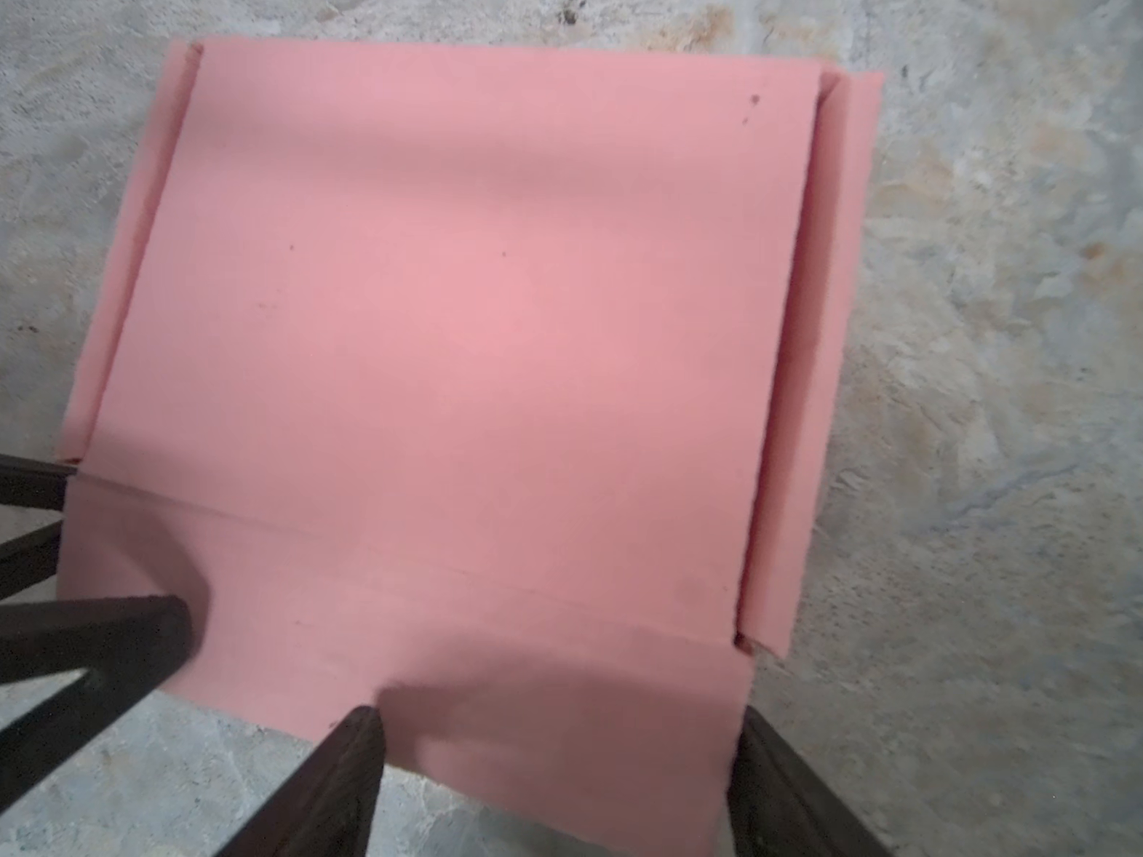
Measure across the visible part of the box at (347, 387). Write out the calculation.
Real size ≈ 15.8 cm
Edge pixels: (87, 338), (820, 477)
Size in pixels = √((820 - 87)² + (477 - 338)²) = 746 px
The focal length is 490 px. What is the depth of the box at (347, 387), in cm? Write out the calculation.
Depth = focal length · real size / size in pixels = 490 · 15.8 / 746 = 10.4 cm
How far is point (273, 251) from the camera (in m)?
0.11
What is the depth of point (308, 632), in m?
0.10
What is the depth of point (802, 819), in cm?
6.6
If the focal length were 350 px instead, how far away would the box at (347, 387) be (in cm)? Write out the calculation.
Depth = focal length · real size / size in pixels = 350 · 15.8 / 746 = 7.4 cm
